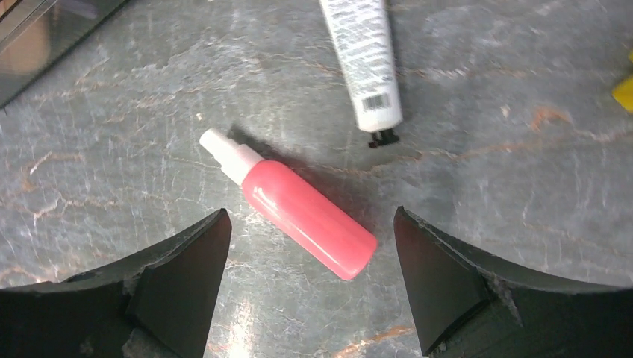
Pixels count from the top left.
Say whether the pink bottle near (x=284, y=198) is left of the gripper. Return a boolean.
True
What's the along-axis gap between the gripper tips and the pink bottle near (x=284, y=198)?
2.8 cm or so.
